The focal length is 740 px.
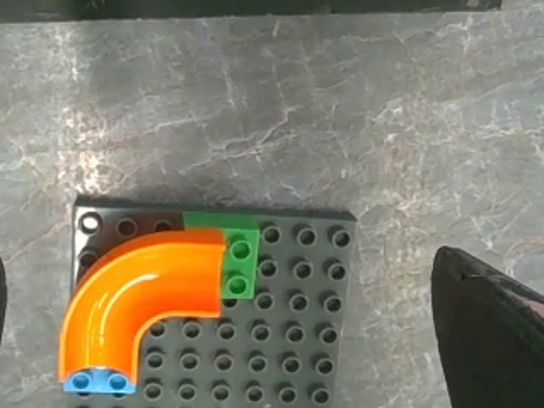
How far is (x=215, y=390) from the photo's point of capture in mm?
351

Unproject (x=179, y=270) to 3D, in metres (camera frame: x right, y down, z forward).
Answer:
(-0.037, 0.026, 0.294)

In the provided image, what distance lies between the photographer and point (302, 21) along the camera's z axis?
0.316 meters

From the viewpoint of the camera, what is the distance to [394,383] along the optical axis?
0.376m

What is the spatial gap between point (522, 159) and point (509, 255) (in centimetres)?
4.7

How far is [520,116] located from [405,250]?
8.1 centimetres

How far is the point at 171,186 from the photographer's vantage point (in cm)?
32.9

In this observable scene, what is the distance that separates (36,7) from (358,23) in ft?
0.444

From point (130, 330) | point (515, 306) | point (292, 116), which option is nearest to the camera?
point (515, 306)

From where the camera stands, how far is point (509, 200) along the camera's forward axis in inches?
13.95

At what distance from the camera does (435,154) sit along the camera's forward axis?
342 millimetres

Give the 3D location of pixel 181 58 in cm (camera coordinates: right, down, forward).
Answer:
(-3.9, -6.2, 31.3)

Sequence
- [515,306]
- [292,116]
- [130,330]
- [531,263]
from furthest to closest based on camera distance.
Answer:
[531,263] > [292,116] > [130,330] > [515,306]

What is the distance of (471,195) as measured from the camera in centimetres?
35.1

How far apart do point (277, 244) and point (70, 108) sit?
109mm

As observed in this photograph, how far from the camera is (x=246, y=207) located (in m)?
0.337

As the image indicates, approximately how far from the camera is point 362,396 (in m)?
0.376

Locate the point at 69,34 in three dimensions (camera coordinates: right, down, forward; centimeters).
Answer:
(-8.6, -7.1, 30.3)

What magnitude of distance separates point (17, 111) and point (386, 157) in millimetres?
165

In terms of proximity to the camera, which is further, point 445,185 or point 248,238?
point 445,185

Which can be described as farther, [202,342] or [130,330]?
[202,342]

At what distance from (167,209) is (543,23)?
18.5 cm

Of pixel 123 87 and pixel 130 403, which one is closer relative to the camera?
pixel 123 87
